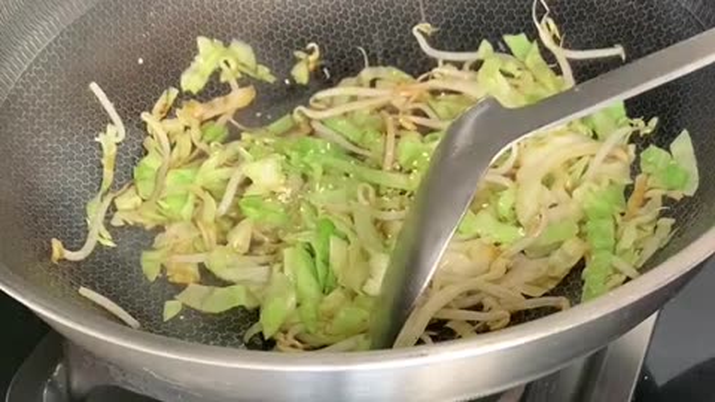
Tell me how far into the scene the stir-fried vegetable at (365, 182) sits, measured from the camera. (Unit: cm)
Roughly 68.7 cm from the viewpoint.

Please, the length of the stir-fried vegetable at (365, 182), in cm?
My estimate is 24.0 cm.

